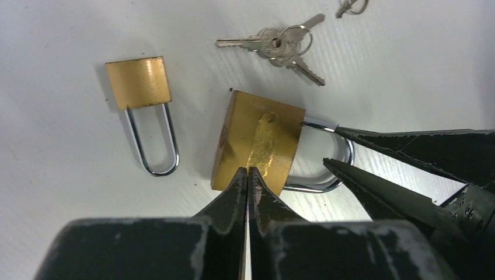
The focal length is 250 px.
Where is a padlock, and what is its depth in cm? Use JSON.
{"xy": [138, 75], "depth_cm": 13.5}
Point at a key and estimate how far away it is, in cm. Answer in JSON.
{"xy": [293, 62], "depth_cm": 17.1}
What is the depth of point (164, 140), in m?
0.161
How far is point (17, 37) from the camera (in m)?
0.127
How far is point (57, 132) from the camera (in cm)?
14.2
